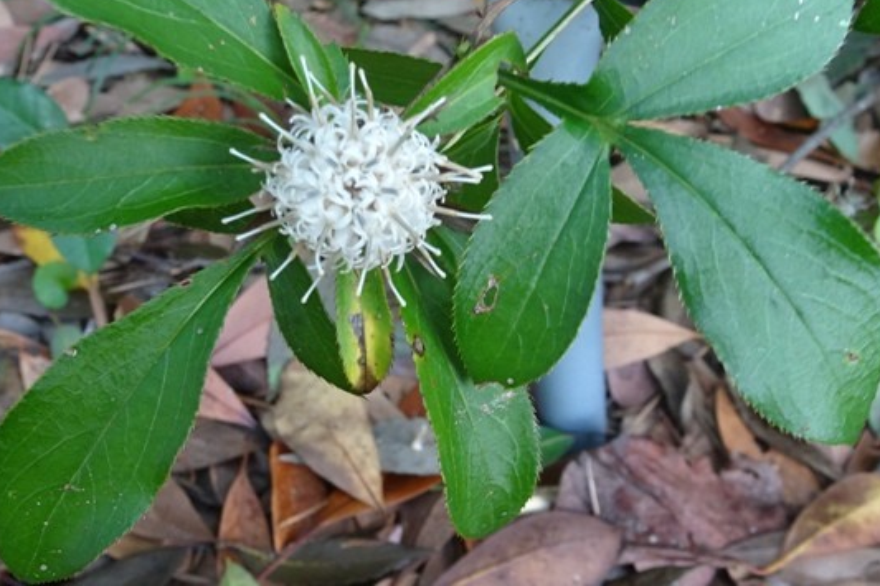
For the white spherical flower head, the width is 1.9 inches.
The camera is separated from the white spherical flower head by 12.7 inches.
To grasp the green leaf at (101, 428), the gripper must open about 1.3 inches.
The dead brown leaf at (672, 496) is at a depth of 20.2 inches.
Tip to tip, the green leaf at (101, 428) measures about 3.1 inches.
